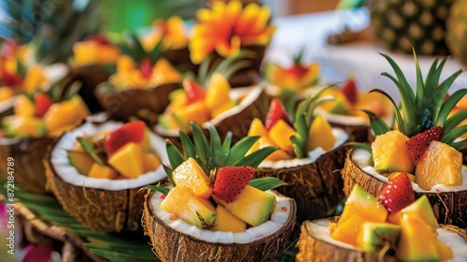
* **the halved coconut at pixel (x=99, y=192) measured width:** 3.7 inches
* **the diced pineapple at pixel (x=189, y=207) distance from the pineapple leaf crown at pixel (x=214, y=151):** 2.4 inches
* **the diced pineapple at pixel (x=189, y=207) z distance from camera:** 22.2 inches
